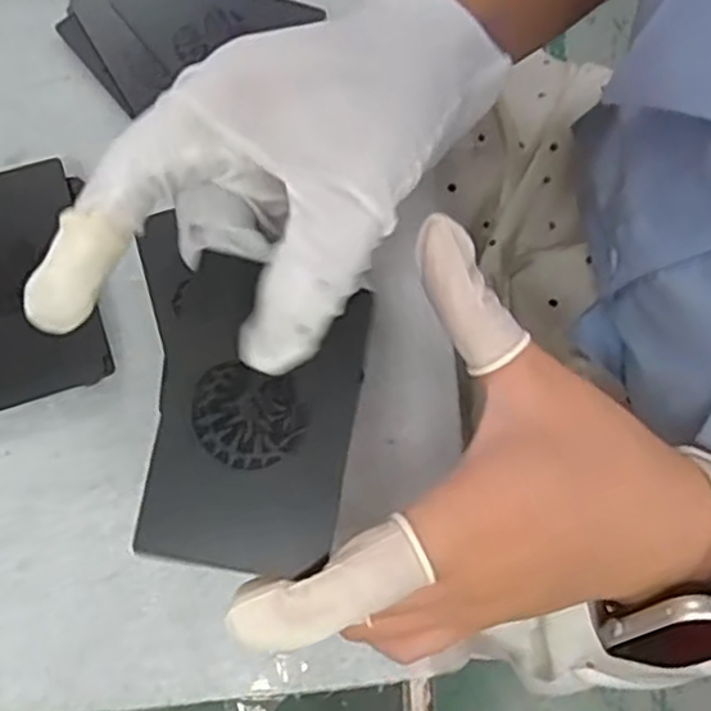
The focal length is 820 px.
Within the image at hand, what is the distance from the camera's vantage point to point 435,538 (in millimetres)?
222

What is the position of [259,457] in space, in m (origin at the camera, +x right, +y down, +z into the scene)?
(-0.027, 0.028, 0.227)

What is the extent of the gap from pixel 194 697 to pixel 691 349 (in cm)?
21.7

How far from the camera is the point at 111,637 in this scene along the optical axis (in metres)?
0.298

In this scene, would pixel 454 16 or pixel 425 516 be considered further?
pixel 454 16

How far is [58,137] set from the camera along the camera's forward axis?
13.41 inches

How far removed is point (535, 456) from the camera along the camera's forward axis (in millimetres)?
234

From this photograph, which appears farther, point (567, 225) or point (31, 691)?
point (567, 225)

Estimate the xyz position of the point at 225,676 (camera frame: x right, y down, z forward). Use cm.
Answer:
(-4.7, 11.6, 29.3)

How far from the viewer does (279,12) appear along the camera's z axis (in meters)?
0.356

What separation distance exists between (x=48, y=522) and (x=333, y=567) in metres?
0.139

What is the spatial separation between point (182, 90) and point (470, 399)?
17.2 cm

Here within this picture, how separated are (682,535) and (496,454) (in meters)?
0.066

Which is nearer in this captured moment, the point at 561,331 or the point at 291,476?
the point at 291,476

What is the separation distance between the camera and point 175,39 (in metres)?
0.349

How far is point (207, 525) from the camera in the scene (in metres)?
0.220

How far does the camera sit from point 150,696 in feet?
0.965

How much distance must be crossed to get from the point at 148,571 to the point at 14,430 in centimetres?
7.6

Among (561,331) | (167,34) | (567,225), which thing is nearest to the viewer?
(167,34)

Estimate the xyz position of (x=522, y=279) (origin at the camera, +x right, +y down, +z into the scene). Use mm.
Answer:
(86, -39, 422)

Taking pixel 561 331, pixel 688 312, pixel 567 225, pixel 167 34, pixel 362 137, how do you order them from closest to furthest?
pixel 362 137 → pixel 688 312 → pixel 167 34 → pixel 561 331 → pixel 567 225

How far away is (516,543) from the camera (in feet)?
0.752
